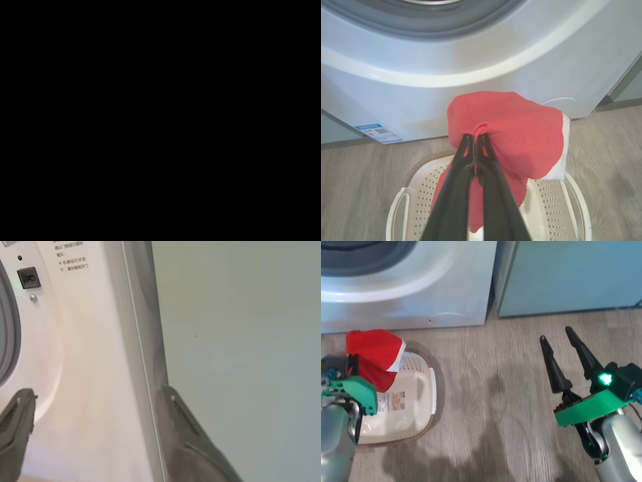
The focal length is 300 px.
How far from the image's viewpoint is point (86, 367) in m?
0.343

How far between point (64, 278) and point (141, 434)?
0.221m

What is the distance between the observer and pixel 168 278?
0.275 metres

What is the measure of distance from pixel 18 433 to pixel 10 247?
0.906ft

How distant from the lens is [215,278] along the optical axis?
272 millimetres

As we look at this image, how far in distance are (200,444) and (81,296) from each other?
0.240 m

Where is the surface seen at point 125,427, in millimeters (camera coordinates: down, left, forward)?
(86, 46, 393)

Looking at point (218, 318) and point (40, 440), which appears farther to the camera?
point (40, 440)

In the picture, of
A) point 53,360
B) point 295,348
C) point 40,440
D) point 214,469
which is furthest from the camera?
point 40,440

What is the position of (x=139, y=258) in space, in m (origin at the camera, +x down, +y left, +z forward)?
(-0.095, 0.019, 0.274)

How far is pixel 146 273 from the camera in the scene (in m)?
0.283

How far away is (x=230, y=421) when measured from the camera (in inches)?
14.53

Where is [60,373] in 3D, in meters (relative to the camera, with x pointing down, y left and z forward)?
(0.015, 0.123, 0.357)

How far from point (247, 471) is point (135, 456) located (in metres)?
0.142

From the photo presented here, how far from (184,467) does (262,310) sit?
0.232m

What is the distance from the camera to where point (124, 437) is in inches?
15.97

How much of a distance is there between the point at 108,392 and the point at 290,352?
194 millimetres

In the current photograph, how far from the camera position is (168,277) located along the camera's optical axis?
27.5 cm

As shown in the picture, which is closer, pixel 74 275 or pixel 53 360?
pixel 74 275

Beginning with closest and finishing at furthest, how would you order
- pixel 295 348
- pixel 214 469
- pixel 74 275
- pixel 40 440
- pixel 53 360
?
pixel 214 469 → pixel 74 275 → pixel 295 348 → pixel 53 360 → pixel 40 440

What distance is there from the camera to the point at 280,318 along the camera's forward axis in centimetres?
28.8

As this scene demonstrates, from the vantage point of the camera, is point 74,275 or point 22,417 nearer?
point 22,417

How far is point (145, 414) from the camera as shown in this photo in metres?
0.383
